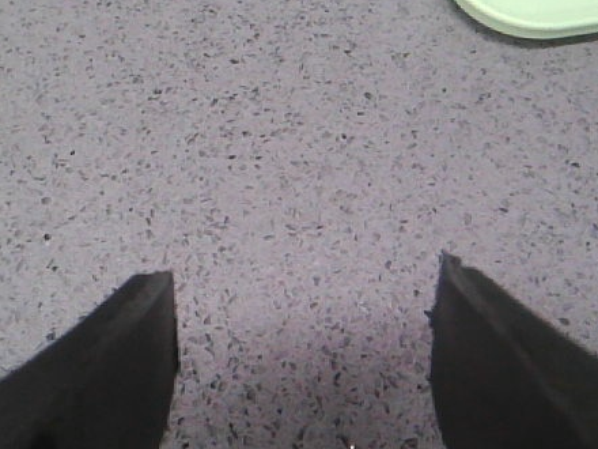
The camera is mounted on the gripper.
[INFO] the spot at pixel (222, 427) distance from viewpoint (cm): 19
[INFO] camera range to the spot at pixel (572, 93) (cm): 25
[INFO] distance camera to the spot at pixel (184, 395) (cm): 20
[INFO] the spot at pixel (499, 402)–the spot at pixel (190, 188) distance (cm): 15
[INFO] the spot at pixel (366, 325) depth from viewpoint (cm): 21
[INFO] the spot at pixel (397, 40) behind the spot at pixel (499, 402) (depth) (cm): 16
[INFO] the spot at pixel (190, 188) depth (from camera) (cm): 23
